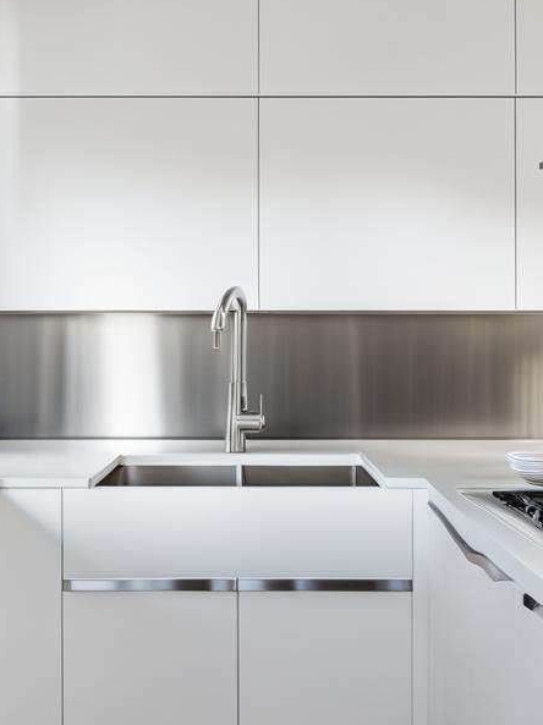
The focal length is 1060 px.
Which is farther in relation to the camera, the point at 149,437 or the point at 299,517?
the point at 149,437

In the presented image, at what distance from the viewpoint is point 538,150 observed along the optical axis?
322cm

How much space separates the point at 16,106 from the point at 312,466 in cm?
140

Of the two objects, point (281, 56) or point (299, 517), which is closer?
point (299, 517)

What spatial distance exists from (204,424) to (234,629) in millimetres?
1017

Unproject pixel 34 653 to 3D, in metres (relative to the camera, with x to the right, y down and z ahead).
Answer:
(-0.59, 0.73, 2.61)

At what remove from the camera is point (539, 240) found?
3.23 meters

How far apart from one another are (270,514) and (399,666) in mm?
504

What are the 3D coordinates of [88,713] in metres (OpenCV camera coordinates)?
(-0.46, 0.88, 2.62)

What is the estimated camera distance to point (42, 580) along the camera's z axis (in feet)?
8.60

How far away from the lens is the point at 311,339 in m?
3.57

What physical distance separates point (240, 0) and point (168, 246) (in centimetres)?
75

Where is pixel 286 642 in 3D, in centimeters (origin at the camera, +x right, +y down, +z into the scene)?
(4, 71, 265)

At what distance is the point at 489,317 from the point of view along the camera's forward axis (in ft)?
11.7

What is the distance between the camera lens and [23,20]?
10.4 ft

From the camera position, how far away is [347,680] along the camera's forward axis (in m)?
2.64

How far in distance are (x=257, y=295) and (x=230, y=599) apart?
0.98 metres

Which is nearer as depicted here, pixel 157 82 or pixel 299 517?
pixel 299 517

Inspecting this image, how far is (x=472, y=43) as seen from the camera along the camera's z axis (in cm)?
321

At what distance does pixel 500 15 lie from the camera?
3.21 m

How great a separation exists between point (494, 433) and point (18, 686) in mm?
1768
